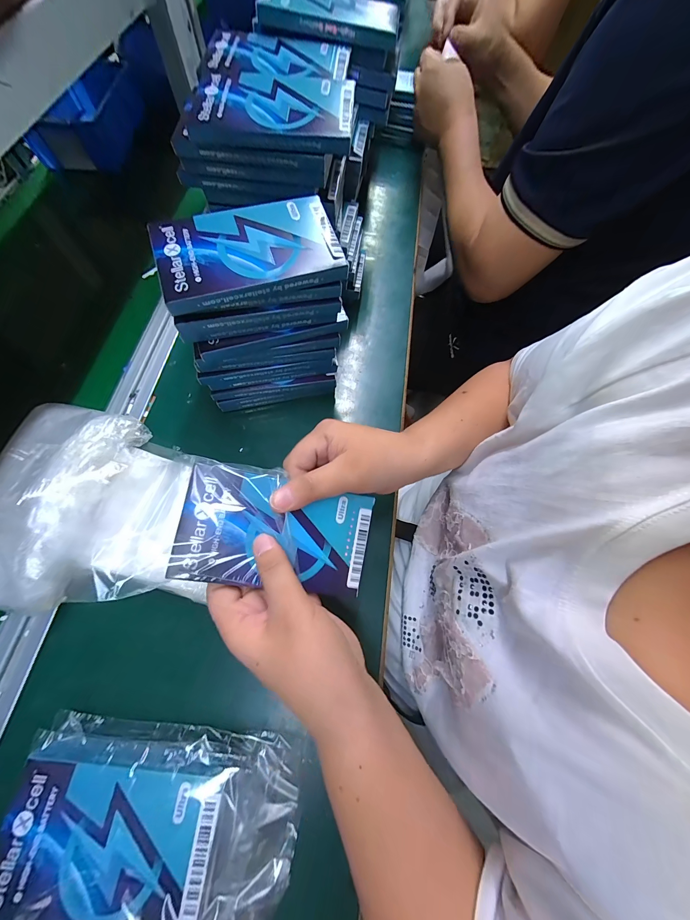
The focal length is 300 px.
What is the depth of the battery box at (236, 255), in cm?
22.5
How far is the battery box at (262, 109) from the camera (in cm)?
25.5
